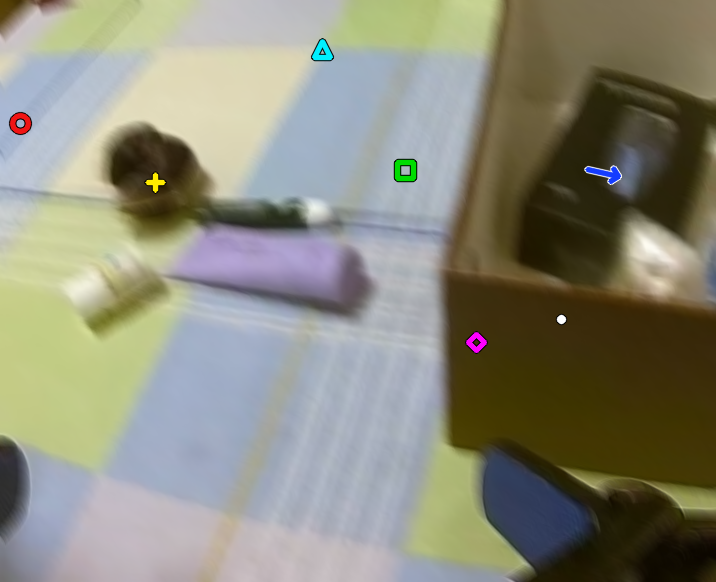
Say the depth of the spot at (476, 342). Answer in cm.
Roughly 23.1 cm from the viewpoint.
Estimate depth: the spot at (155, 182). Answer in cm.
The camera is 39.1 cm from the spot at (155, 182).
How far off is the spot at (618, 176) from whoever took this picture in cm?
Somewhere near 32.4 cm.
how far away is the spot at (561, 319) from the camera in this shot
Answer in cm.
The depth is 20.9 cm.
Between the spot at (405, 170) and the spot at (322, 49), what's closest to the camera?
The spot at (405, 170) is closer to the camera.
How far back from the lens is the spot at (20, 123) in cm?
I'd estimate 50.6 cm.
